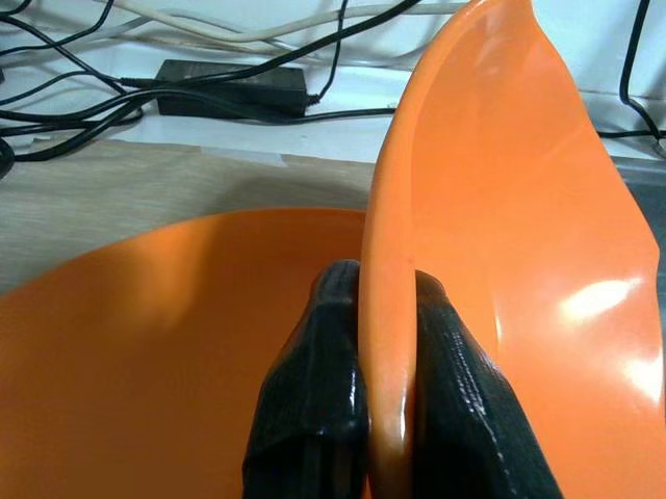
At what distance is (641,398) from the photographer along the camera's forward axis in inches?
6.91

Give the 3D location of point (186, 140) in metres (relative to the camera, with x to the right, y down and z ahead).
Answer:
(-0.126, -0.090, 0.352)

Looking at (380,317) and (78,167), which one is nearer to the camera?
(380,317)

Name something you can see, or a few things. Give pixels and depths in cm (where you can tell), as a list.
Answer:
- power adapter (250, 95): 38.1 cm
- tilted plate (498, 260)

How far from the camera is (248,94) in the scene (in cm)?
38.0

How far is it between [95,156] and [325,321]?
0.318 meters

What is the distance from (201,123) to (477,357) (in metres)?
0.369

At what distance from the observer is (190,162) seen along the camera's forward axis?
0.326m

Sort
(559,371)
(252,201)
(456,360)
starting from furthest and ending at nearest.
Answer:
(252,201), (559,371), (456,360)

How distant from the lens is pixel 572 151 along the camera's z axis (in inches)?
6.90

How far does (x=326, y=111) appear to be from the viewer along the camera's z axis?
0.414m

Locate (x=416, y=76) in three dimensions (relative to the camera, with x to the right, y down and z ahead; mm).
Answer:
(16, -35, 85)

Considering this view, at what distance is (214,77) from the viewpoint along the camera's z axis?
0.369m

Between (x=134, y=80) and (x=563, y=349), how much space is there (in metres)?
0.398

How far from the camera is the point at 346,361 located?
0.060m

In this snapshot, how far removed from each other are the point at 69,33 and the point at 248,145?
0.203 metres

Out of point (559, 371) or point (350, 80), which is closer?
point (559, 371)

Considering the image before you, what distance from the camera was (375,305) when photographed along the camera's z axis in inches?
2.52
